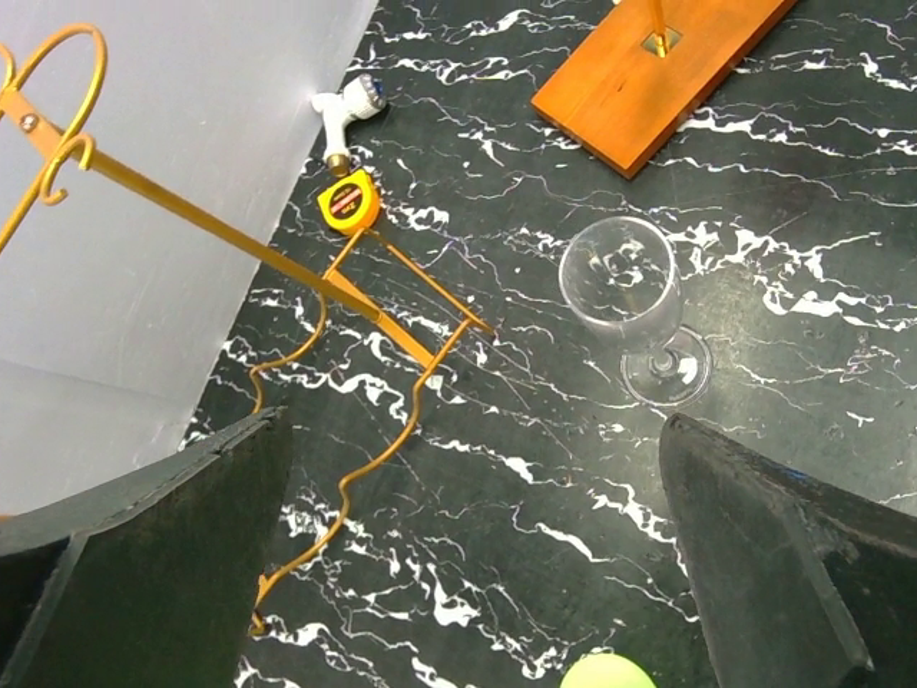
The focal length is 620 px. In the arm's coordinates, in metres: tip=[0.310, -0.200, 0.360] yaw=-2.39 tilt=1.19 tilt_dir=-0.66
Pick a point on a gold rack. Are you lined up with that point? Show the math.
Gold rack: at (62, 144)
Going straight down, the gripper lands at: (651, 496)
Error right in the picture: about -0.197 m
Error up in the picture: about 0.135 m
Picture right, in the arm's axes = (cos(yaw), sin(yaw)) = (cos(-2.39), sin(-2.39)) = (-0.731, -0.683)
Picture up, in the arm's axes = (-sin(yaw), cos(yaw)) = (0.683, -0.731)
Move = error right * picture right + error up * picture up = -0.197 * (-0.731, -0.683) + 0.135 * (0.683, -0.731) = (0.236, 0.036) m
New position = tip + move = (0.310, -0.200) + (0.236, 0.036) = (0.546, -0.164) m
Distance to move = sqrt(0.236^2 + 0.036^2) = 0.239 m
Lined up (within 0.02 m)? 0.239 >= 0.02, so no
